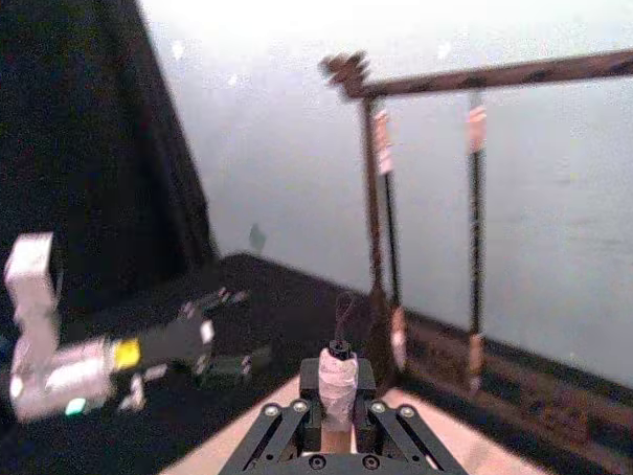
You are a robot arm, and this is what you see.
Estimate how far from the lens the end cap at (340, 379) is.
Approximately 13.8 centimetres.
Depth estimate for pixel (517, 468), please.
Estimated at 36.8 centimetres.
So how far away from us is pixel (231, 423) in this picture?
Around 48.5 centimetres.
the depth at pixel (469, 451)?
It's roughly 39.4 centimetres from the lens.
Determine the distance from the end cap at (340, 379) to pixel (469, 451).
Around 33.3 centimetres.
distance camera pixel (433, 409)
Roughly 44.7 centimetres.
Need depth of pixel (436, 111) from the camera.
Roughly 48.8 centimetres.
